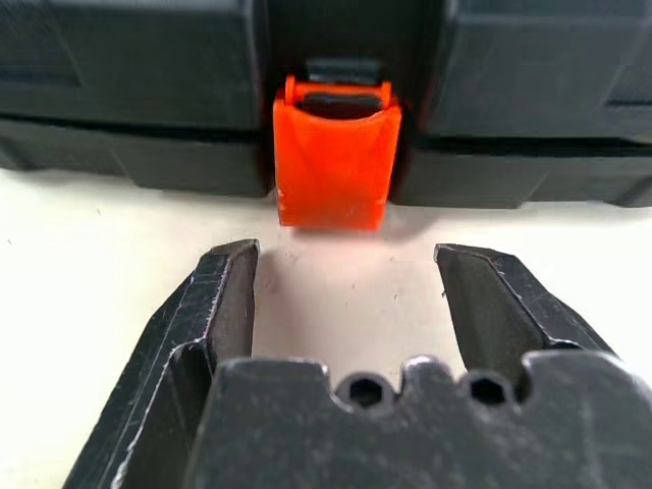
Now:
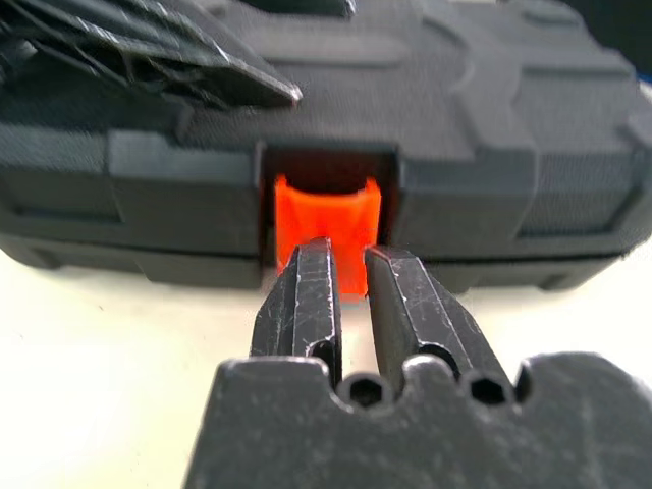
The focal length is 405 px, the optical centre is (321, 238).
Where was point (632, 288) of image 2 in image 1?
out of view
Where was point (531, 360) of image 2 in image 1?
on the gripper
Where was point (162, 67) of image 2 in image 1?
out of view
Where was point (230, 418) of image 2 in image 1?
on the gripper
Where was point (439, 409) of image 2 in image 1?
on the gripper
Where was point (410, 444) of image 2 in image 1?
on the gripper
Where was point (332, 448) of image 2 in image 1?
on the gripper
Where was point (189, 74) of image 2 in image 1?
out of view
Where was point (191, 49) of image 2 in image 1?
out of view
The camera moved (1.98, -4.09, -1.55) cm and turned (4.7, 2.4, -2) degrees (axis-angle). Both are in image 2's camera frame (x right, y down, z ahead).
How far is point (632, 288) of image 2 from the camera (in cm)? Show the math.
Match in image 1: out of view, so can't triangulate
Depth by eye ~ 16.7 cm
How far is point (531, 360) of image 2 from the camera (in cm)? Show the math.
Match in image 1: it moves with the camera, so can't triangulate
Depth by eye ~ 5.7 cm
